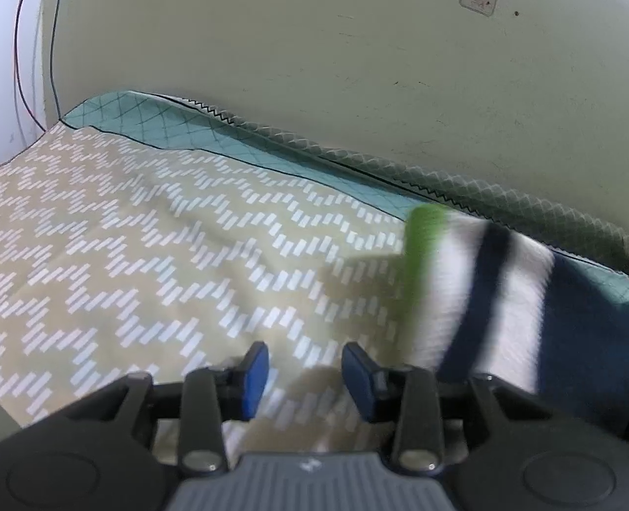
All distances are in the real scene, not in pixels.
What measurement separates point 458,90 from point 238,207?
0.788 ft

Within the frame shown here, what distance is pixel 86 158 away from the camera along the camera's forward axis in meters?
0.29

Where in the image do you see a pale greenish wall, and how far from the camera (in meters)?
(301, 37), 0.320 meters

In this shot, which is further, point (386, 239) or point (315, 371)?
point (386, 239)

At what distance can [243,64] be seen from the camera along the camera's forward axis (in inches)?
13.66

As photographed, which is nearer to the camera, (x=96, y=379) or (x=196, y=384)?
(x=196, y=384)

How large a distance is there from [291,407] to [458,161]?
0.30m

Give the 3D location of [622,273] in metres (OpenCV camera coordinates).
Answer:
(0.359, 0.018, 0.316)

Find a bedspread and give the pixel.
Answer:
(115, 243)

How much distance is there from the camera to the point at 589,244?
0.33 m

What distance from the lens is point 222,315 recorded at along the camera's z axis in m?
0.18

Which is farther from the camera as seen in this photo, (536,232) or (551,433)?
(536,232)

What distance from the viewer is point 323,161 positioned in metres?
0.36

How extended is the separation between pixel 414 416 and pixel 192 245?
17.7cm

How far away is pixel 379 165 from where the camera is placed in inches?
13.79

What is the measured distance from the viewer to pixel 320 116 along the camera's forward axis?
35.9 centimetres

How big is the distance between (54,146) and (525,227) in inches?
19.77

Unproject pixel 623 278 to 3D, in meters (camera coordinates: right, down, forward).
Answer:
(0.351, 0.022, 0.306)

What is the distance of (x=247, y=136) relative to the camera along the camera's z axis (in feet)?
1.20
